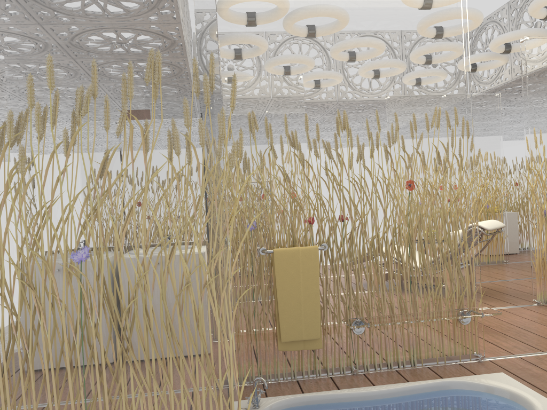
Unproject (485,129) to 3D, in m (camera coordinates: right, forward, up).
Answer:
(3.21, 7.17, 1.14)

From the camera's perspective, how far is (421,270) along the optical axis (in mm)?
3121

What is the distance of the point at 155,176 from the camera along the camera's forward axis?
1.68m

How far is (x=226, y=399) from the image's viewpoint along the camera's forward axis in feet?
5.63

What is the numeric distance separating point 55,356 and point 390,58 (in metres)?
2.57

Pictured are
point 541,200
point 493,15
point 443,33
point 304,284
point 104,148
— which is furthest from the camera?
point 493,15

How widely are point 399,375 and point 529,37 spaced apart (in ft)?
11.5

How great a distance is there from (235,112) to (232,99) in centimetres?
121

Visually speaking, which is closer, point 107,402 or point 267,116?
point 107,402

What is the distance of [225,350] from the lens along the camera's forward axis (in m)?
1.72

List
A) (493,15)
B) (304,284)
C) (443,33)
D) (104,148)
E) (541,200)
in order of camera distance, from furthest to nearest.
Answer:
1. (493,15)
2. (541,200)
3. (443,33)
4. (304,284)
5. (104,148)

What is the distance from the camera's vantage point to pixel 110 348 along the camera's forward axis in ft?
5.47

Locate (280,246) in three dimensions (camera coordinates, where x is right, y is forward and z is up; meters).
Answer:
(0.04, 3.00, -0.27)

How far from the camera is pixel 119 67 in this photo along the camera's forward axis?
1668 mm

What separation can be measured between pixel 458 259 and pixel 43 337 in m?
2.53

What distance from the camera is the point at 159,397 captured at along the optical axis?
1.69m

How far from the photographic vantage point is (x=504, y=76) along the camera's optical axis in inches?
295

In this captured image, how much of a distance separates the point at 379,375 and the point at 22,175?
241 cm

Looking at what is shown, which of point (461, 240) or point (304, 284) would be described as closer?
point (304, 284)

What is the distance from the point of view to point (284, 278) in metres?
2.92

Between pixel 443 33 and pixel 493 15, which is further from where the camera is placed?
pixel 493 15

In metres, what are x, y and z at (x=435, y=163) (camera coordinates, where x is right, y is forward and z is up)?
(1.07, 3.13, 0.28)

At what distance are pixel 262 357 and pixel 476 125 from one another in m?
5.65
